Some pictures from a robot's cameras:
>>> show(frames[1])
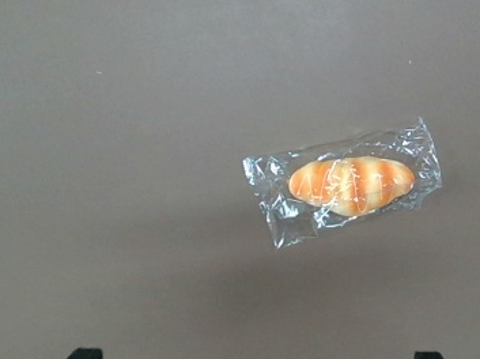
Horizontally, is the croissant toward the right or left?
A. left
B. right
B.
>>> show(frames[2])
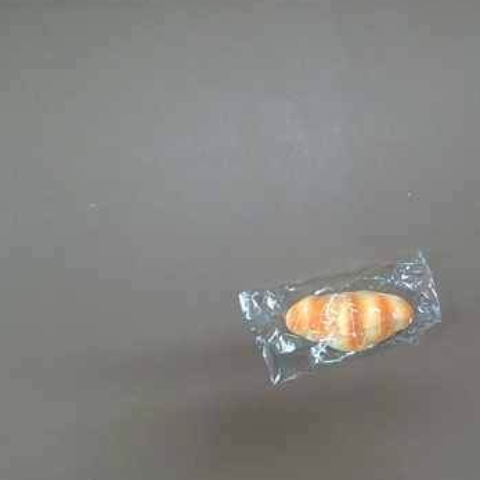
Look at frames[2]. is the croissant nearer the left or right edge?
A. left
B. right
B.
